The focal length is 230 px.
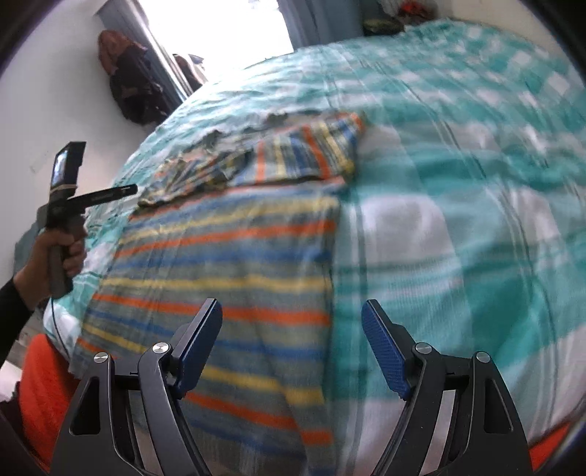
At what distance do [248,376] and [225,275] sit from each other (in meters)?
0.091

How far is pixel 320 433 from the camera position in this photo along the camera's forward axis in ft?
0.332

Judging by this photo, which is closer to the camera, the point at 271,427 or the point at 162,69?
the point at 271,427

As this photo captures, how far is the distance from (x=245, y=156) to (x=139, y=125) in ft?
8.733

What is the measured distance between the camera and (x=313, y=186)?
23.8 cm

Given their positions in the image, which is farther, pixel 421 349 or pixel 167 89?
pixel 167 89

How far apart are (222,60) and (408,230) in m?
3.512

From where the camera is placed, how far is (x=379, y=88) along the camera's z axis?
400 mm

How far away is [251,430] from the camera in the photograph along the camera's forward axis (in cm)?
11.3

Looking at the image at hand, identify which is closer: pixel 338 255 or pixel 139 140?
pixel 338 255

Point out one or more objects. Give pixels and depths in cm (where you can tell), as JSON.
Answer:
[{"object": "shirt", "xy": [219, 263], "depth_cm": 20.5}, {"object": "orange garment", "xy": [44, 385]}]

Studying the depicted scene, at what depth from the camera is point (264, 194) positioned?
0.812 ft

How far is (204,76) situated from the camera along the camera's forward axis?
240.4 centimetres

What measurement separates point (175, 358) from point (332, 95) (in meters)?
0.520

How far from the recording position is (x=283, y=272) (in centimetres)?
17.5

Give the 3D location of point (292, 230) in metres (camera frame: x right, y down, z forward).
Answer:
(0.001, -0.010, 0.201)

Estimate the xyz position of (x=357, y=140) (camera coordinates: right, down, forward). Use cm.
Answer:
(9.0, -13.7, 27.4)

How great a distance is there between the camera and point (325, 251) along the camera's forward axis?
179mm
